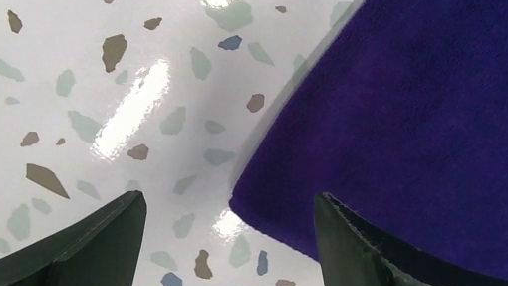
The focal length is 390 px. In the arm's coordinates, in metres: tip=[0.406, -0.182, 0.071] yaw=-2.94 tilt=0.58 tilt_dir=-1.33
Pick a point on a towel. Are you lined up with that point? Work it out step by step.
Towel: at (423, 121)
Where the gripper would land: (235, 153)
Error right in the picture ≈ 0.095 m
Error up in the picture ≈ 0.019 m
Picture right, in the arm's axes = (cos(yaw), sin(yaw)) = (cos(-2.94), sin(-2.94)) = (-0.980, -0.200)
Picture up, in the arm's axes = (-sin(yaw), cos(yaw)) = (0.200, -0.980)
Move = error right · picture right + error up · picture up = 0.095 · (-0.980, -0.200) + 0.019 · (0.200, -0.980) = (-0.089, -0.038) m
Target = tip + move = (0.406, -0.182) + (-0.089, -0.038) = (0.317, -0.220) m
Distance to move = √((-0.089)² + (-0.038)²) = 0.097 m
Lined up (within 0.02 m)? 0.097 ≥ 0.02, so no
